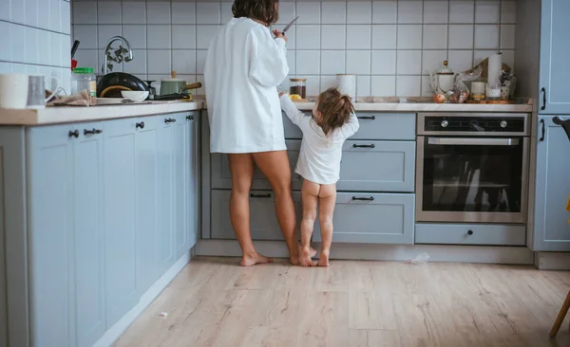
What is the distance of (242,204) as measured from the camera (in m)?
4.02

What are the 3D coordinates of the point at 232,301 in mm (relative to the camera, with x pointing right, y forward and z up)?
(-234, 3314, -572)

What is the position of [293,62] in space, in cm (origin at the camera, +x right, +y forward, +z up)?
(5, 459, 69)

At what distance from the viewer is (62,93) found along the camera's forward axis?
131 inches

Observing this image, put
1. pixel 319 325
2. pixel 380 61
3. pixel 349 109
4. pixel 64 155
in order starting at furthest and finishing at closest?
pixel 380 61
pixel 349 109
pixel 319 325
pixel 64 155

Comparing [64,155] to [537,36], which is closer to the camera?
[64,155]

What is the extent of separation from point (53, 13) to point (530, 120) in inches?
97.6

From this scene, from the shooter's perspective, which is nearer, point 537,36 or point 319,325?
point 319,325

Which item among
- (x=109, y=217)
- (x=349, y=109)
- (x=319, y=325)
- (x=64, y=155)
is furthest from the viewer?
(x=349, y=109)

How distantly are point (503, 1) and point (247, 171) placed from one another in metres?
1.87

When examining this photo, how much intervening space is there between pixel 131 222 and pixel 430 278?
1694mm

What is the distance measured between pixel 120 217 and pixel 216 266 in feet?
4.76

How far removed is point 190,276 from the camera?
3.79 meters

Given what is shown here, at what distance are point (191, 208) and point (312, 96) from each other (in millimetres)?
1143

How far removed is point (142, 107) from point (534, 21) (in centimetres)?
230

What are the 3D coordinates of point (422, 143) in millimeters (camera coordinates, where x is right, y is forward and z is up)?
(745, 4047, 162)

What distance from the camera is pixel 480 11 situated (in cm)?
447

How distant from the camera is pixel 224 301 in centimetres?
331

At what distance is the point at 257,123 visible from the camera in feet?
12.5

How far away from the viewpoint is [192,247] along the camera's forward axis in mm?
4266

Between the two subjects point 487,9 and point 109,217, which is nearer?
point 109,217

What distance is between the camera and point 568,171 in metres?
3.94

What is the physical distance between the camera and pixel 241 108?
3.79 metres
